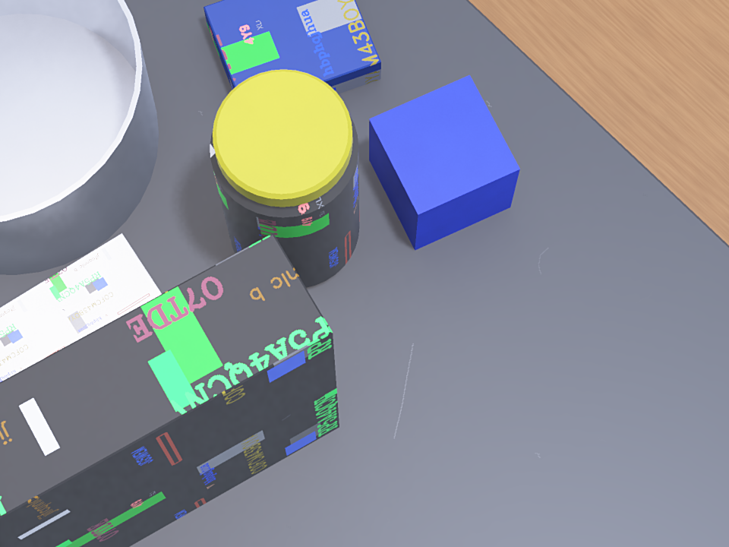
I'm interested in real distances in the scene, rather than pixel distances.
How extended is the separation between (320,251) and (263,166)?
0.09 m

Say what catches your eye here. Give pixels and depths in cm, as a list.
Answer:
- box (294, 40): 95.0 cm
- block (442, 162): 88.9 cm

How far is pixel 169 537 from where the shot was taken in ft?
2.92

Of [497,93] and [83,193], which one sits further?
[497,93]

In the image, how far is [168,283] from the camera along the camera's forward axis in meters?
0.93

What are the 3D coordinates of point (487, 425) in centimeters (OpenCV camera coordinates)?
(6.8, 8.4, 90.8)

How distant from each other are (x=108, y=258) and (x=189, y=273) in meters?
0.08

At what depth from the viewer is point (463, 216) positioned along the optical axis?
920 mm

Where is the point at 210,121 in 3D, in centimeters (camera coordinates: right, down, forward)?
(-9.0, -8.9, 96.2)

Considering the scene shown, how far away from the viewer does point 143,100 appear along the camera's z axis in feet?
2.90

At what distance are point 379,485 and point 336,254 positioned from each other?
0.13 metres

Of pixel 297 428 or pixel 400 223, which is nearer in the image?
pixel 297 428

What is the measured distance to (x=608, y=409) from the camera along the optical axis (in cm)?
91.1

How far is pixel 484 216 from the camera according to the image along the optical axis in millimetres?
940

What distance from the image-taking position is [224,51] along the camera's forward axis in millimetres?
948

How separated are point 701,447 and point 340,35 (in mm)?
310

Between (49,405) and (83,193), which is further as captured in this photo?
(83,193)

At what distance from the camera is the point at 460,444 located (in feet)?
2.97
